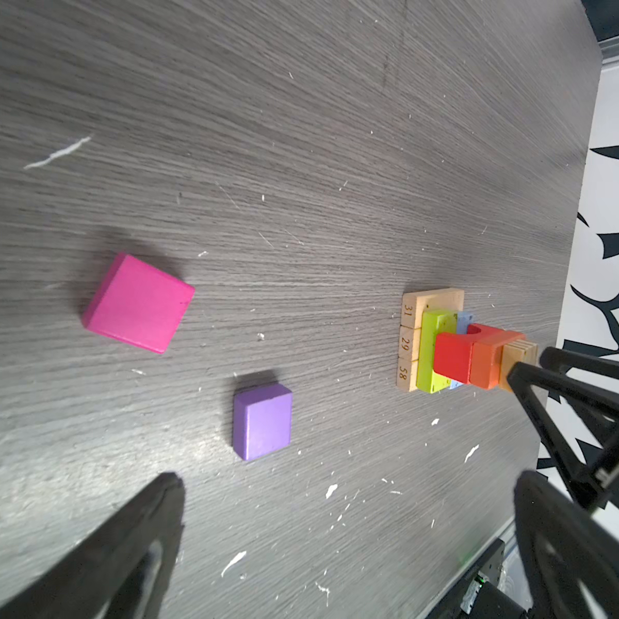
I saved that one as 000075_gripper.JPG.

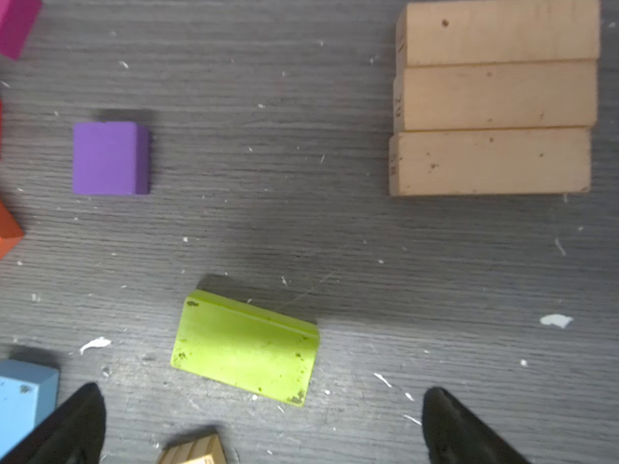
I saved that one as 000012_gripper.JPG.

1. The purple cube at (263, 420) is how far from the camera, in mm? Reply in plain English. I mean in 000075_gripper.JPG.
Seen from the camera, the purple cube at (263, 420) lies at a depth of 183 mm.
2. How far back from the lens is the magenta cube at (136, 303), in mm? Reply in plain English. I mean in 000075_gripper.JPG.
Along the camera's viewing axis, the magenta cube at (136, 303) is 135 mm out.
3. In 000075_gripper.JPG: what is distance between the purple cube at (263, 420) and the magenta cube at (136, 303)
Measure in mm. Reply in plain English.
The distance separating the purple cube at (263, 420) and the magenta cube at (136, 303) is roughly 85 mm.
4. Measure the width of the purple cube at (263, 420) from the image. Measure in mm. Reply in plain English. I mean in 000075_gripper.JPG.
A grasp on the purple cube at (263, 420) requires a jaw opening of about 32 mm.
